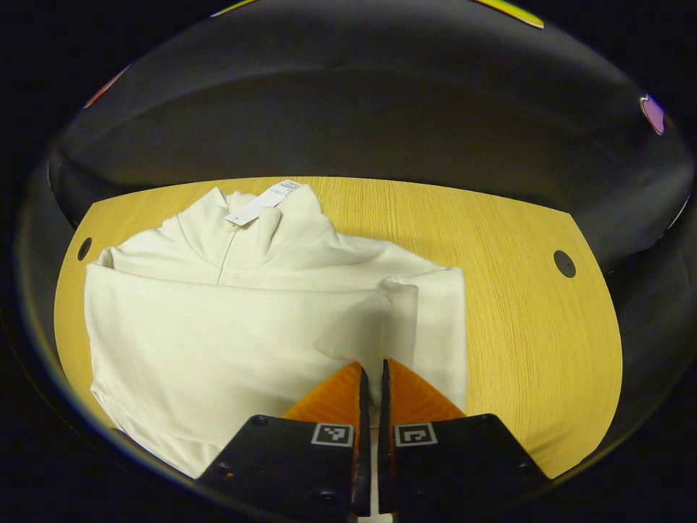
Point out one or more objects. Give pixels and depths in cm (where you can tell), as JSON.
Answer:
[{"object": "sleeve cuff", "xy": [367, 330]}, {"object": "wooden table", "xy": [534, 341], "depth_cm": 20.2}, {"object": "cream sweatshirt", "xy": [208, 327], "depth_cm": 19.4}]

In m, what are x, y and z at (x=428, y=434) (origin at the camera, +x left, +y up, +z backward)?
(-0.026, -0.071, -0.058)

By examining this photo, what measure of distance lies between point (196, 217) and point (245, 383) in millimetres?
239

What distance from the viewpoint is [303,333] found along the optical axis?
0.19 meters

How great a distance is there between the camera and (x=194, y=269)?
0.24m

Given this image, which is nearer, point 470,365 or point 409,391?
point 409,391

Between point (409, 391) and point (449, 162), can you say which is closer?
point (409, 391)

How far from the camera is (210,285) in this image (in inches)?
8.61

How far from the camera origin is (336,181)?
0.35 meters

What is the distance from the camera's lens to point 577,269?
260mm

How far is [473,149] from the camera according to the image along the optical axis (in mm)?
252

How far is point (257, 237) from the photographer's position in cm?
25.1

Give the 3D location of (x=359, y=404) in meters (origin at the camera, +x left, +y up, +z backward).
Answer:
(-0.002, -0.076, -0.091)

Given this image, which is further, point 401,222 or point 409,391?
point 401,222

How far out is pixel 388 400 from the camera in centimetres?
9.3

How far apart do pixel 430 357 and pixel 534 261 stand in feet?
0.83

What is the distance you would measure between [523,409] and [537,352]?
84 millimetres

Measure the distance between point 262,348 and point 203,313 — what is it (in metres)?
0.08
